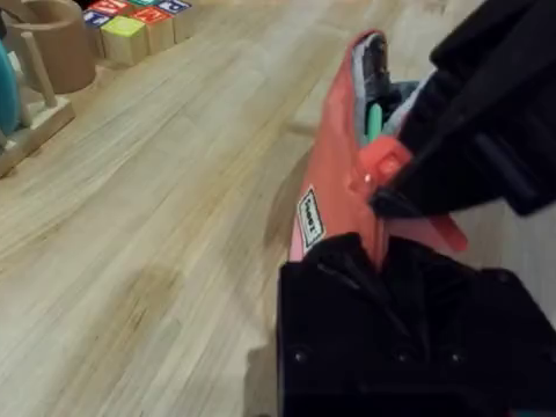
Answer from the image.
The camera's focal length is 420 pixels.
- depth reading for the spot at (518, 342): 11 centimeters
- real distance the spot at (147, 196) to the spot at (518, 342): 24 centimeters
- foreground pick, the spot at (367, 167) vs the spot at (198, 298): The spot at (367, 167)
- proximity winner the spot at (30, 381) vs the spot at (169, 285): The spot at (30, 381)
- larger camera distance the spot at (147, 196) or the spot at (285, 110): The spot at (285, 110)
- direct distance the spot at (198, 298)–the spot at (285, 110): 20 centimeters
